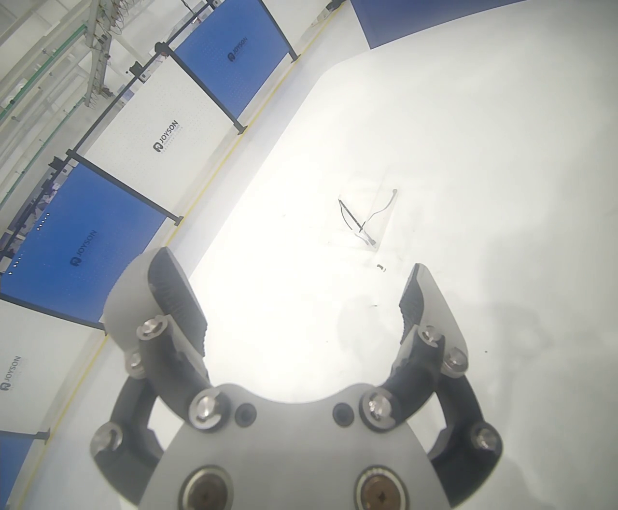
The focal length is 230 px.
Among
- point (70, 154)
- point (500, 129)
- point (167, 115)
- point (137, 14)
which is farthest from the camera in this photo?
point (137, 14)

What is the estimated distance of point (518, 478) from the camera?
12.4 centimetres

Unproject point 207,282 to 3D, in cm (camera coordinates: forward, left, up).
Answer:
(45.0, 18.0, -5.4)

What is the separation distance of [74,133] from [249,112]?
3.214 meters

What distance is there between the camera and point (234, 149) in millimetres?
2942

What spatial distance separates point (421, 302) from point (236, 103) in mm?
3590

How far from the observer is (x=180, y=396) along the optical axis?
0.214ft

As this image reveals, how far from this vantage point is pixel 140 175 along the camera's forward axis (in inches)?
96.80

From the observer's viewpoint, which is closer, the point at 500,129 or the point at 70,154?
the point at 500,129

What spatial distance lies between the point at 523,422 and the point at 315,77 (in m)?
3.167

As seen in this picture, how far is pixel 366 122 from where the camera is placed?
0.398 meters

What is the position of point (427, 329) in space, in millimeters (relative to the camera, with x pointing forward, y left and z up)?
(82, -46, -27)

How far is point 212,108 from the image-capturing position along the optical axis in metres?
2.770

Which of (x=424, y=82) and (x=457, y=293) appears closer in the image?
(x=457, y=293)

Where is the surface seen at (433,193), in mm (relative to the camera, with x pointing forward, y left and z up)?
(260, -153, 70)

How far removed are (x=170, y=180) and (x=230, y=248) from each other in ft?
9.097

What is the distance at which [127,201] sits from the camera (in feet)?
7.915

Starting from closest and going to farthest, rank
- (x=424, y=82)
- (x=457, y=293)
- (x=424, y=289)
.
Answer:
(x=424, y=289)
(x=457, y=293)
(x=424, y=82)

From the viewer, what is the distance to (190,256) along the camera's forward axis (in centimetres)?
223.2

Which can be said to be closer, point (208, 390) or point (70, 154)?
point (208, 390)

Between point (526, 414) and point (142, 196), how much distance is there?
313.2 centimetres

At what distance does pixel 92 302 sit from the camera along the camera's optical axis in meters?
2.433

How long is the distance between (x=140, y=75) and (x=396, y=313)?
11.012 feet
